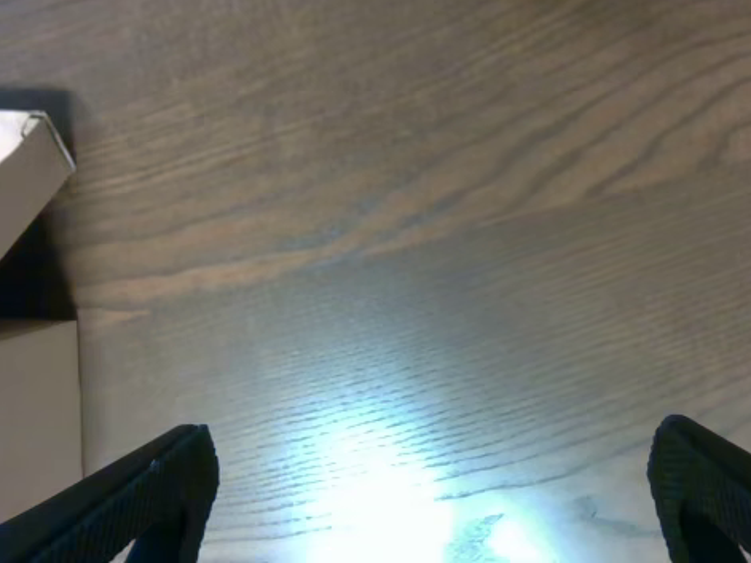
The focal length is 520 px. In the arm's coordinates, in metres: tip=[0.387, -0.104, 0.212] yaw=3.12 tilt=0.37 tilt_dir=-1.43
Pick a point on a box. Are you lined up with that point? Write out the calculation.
Box: pixel (3, 450)
Where the gripper would land: (453, 306)
Gap right in the picture ≈ -0.240 m
Gap up in the picture ≈ -0.075 m
Picture right, in the arm's axes = (cos(yaw), sin(yaw)) = (cos(3.12), sin(3.12)) = (-1.000, 0.022)
Picture up, in the arm's axes = (-sin(yaw), cos(yaw)) = (-0.022, -1.000)
Move = gap right × picture right + gap up × picture up = -0.240 × (-1.000, 0.022) + (-0.075) × (-0.022, -1.000) = (0.242, 0.070) m
Goal = tip + move = (0.387, -0.104) + (0.242, 0.070) = (0.629, -0.034) m
Length of the move = √(0.242² + 0.070²) = 0.252 m
Lined up (within 0.02 m)? 0.252 ≥ 0.02, so no
